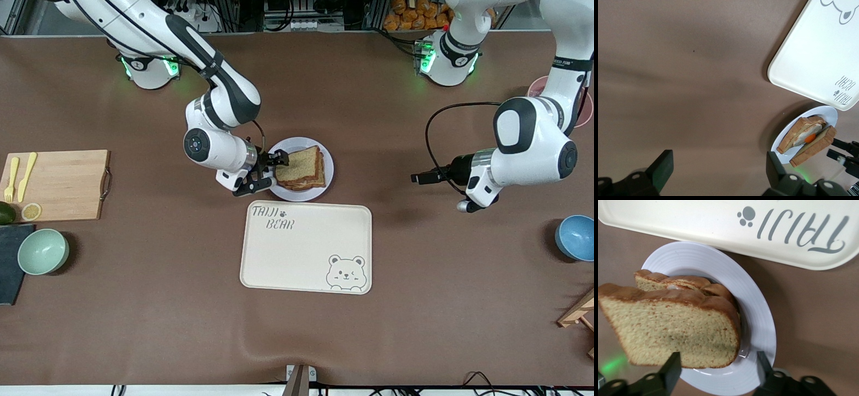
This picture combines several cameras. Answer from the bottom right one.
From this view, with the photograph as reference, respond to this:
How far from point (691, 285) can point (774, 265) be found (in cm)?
9.3

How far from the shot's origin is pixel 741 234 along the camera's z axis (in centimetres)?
17.2

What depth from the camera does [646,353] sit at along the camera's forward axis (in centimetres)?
17.7

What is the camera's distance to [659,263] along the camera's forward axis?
0.661 feet

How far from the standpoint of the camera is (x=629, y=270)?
0.29 metres

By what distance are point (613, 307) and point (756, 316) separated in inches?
5.48

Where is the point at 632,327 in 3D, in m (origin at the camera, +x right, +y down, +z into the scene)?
(-0.100, 0.030, 0.161)

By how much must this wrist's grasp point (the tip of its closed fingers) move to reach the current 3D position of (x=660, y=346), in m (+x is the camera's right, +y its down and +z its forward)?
(-0.064, -0.008, 0.006)

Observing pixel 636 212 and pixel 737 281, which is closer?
pixel 737 281

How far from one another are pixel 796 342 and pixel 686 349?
126mm

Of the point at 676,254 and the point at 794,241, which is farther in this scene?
the point at 676,254

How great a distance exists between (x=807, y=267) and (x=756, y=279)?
5.5cm

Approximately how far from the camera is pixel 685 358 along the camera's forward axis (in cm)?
17.4

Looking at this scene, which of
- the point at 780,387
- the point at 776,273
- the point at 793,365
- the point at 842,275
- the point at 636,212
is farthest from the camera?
the point at 636,212

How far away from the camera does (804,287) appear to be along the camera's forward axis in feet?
0.54

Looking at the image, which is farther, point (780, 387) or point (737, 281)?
point (737, 281)

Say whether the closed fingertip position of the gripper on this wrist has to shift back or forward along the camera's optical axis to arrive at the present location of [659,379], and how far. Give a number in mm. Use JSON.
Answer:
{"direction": "back", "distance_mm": 56}

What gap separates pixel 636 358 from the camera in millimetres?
180

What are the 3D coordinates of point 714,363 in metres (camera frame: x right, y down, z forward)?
(-0.017, 0.070, 0.170)

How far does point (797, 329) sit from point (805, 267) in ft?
0.24

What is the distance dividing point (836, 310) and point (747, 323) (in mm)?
91

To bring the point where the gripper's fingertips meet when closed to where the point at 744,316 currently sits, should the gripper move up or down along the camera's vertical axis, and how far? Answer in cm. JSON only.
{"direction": "up", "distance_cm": 4.0}

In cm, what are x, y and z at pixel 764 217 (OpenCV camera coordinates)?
(3.5, -8.1, 15.6)

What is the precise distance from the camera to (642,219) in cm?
22.9

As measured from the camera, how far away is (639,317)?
0.15m

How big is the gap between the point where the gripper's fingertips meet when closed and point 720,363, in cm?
1.1

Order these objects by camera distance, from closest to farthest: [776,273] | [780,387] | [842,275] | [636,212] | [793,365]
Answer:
[780,387] < [842,275] < [776,273] < [793,365] < [636,212]
